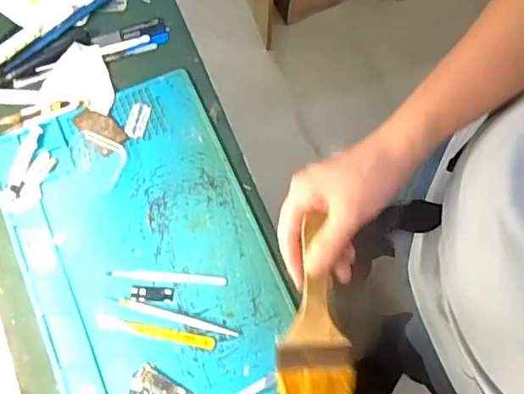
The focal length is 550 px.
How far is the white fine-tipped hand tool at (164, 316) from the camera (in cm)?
56.7
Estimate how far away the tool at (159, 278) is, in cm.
58.5
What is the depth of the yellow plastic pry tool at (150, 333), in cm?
56.6
